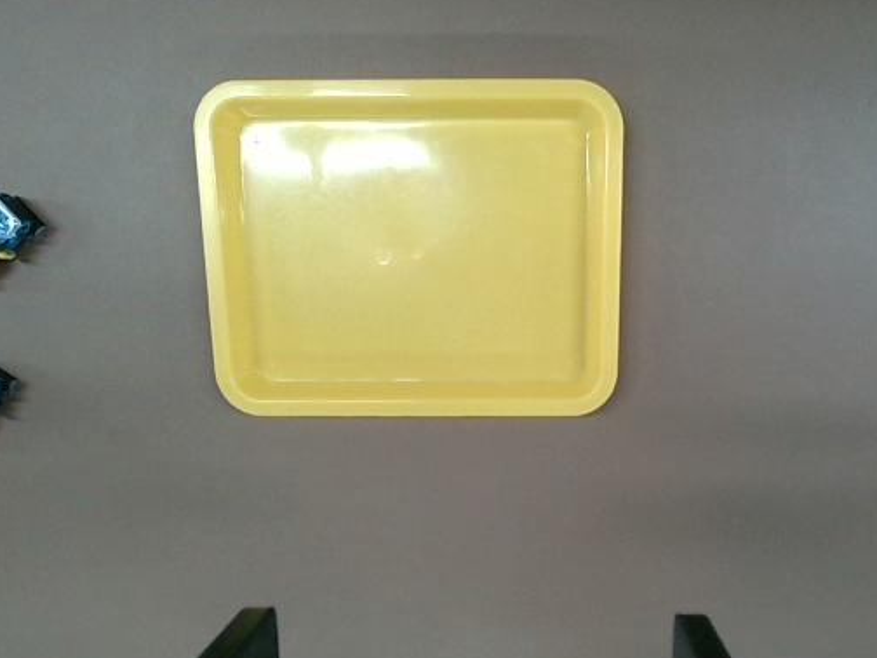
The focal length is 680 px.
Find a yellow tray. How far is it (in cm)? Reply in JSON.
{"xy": [411, 237], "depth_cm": 56.6}
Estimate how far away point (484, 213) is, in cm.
56.2
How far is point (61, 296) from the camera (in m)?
0.576
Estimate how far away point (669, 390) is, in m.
0.589
